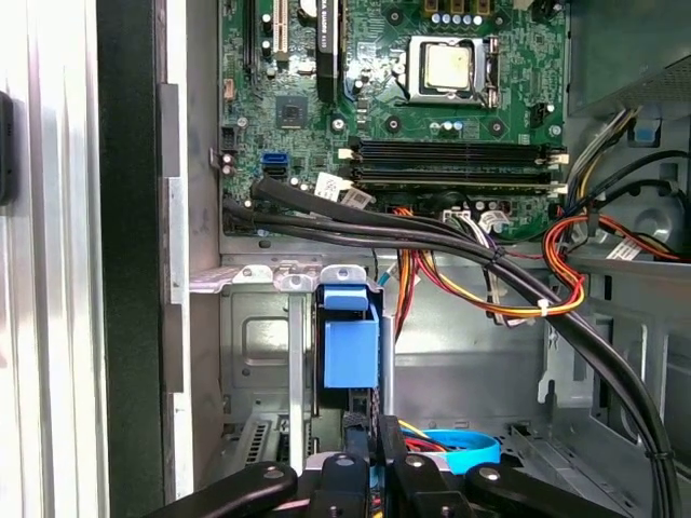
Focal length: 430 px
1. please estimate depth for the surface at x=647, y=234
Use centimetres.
roughly 32.5 centimetres
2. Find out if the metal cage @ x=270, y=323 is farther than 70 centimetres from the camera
no
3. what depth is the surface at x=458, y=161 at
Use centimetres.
roughly 29.6 centimetres
